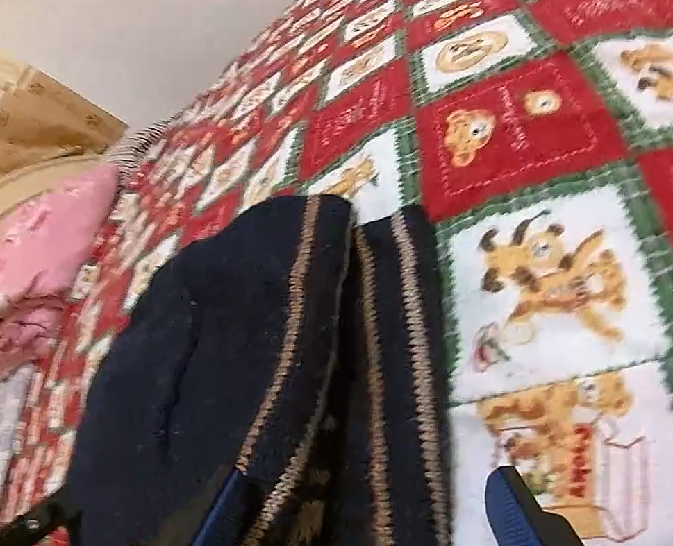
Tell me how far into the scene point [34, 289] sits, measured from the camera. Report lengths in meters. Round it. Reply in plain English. Point [34, 289] sits 0.79 metres from the camera.
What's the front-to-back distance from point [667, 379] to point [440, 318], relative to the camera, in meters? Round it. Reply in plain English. Relative to the camera, point [440, 318] is deeper than point [667, 379] by 0.06 metres.
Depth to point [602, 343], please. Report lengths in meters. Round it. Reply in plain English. The image puts point [602, 343] at a depth of 0.11 metres.
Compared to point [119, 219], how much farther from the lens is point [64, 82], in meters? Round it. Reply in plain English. Along the depth axis, point [64, 82] lies beyond point [119, 219] by 0.67 metres.
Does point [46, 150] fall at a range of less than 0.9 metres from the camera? No
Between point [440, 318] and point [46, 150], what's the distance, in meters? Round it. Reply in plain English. Going straight from point [440, 318] to point [46, 150] covers 1.81 metres.
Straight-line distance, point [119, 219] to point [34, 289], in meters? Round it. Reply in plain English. Between point [119, 219] and point [34, 289], the distance is 0.25 metres.
